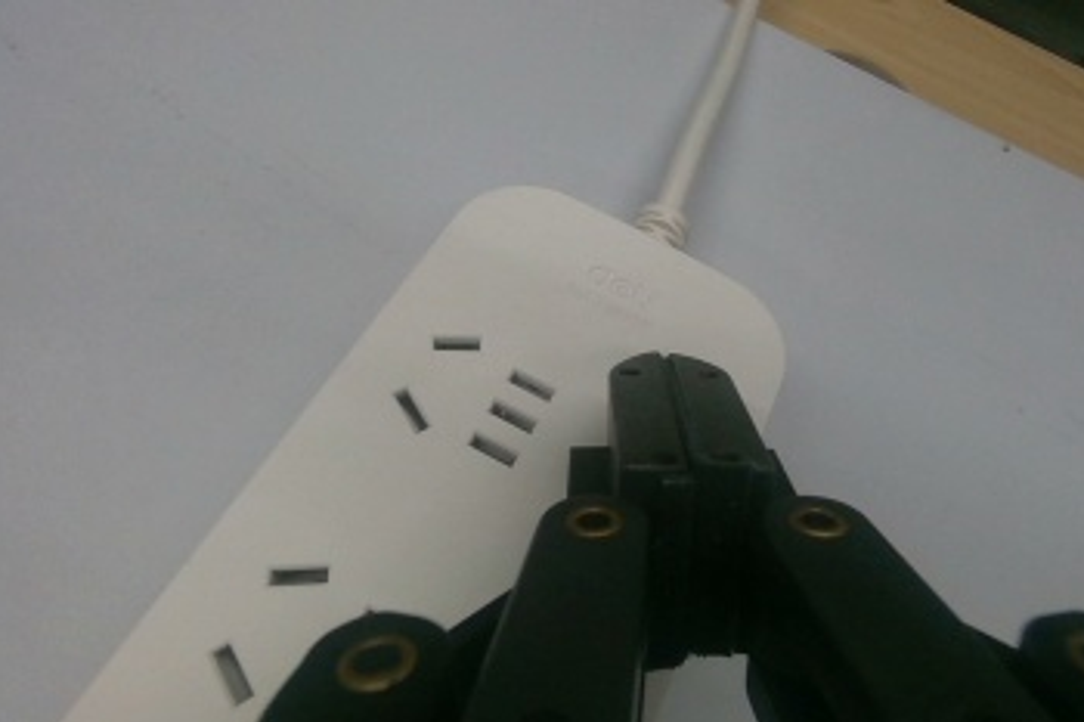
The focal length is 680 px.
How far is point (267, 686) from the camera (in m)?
0.089
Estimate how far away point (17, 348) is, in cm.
13.0
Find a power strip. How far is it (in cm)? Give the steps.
Pixel: (382, 519)
Endpoints: (136, 626), (696, 260)
Size in the image = √((696 − 136)² + (626 − 260)²) = 669 px
Actual size ≈ 10.9 cm
Distance = focal length × actual size / size in the image = 680 × 10.9 / 669 = 11.1 cm
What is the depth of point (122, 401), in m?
0.130
